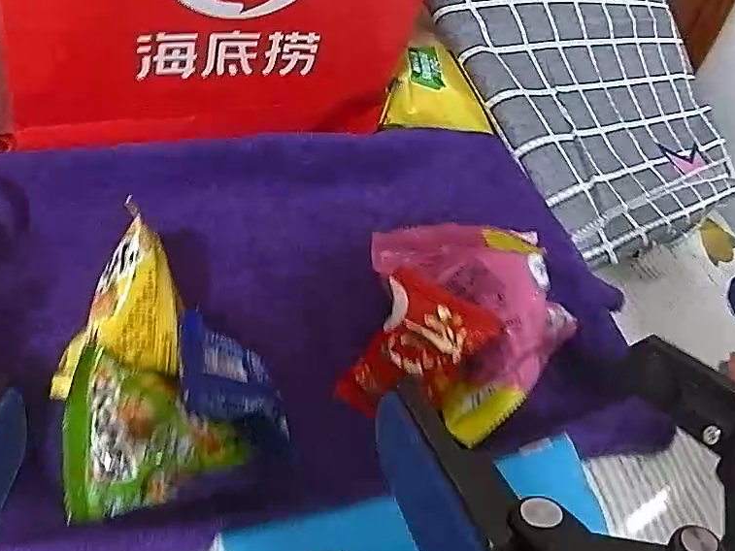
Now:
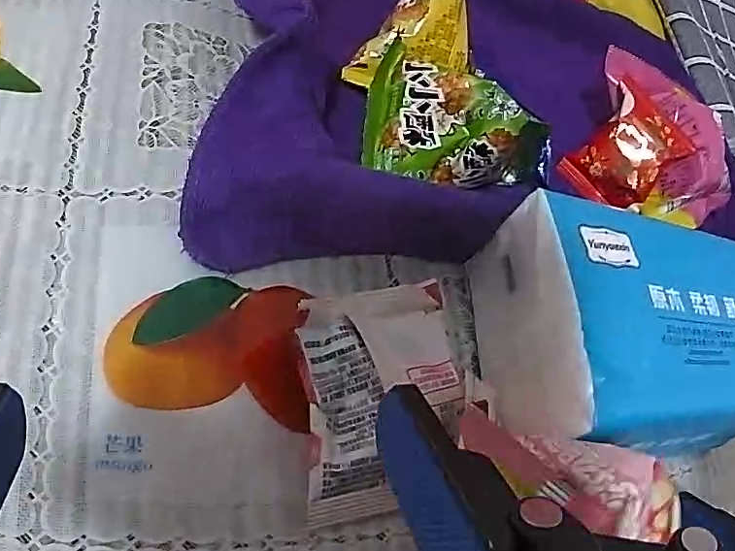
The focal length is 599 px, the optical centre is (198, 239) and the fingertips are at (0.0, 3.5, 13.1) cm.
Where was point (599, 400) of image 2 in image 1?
out of view
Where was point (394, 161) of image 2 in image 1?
[99, 494]
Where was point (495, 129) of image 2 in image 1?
[199, 437]
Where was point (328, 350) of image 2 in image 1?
out of view
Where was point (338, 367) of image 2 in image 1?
out of view
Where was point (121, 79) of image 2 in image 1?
out of view
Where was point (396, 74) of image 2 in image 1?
[86, 398]
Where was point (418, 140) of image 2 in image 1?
[113, 475]
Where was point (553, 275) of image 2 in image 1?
out of view
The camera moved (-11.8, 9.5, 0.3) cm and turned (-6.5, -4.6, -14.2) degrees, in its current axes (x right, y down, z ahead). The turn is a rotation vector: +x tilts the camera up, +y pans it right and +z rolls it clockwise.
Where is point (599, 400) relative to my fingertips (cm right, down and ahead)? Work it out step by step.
Same point in image 1: out of view, so can't triangulate
Depth by eye: about 14.2 cm
Right of the camera: about 11.8 cm
Down from the camera: about 4.7 cm
From the fingertips = (right, down, depth) - fingertips = (11.8, 4.7, 14.2) - (0.0, 3.5, 13.1) = (11.8, 1.2, 1.1) cm
Between the fingers? no
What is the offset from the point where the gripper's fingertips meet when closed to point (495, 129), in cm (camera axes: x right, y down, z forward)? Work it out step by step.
Same point in image 1: (199, 437)
Lens distortion: too large to triangulate
Depth by eye: about 20.1 cm
Right of the camera: about 11.1 cm
Down from the camera: about -4.1 cm
From the fingertips = (right, down, depth) - fingertips = (11.1, -4.1, 20.1) - (0.0, 3.5, 13.1) = (11.1, -7.6, 7.0) cm
Between the fingers? no
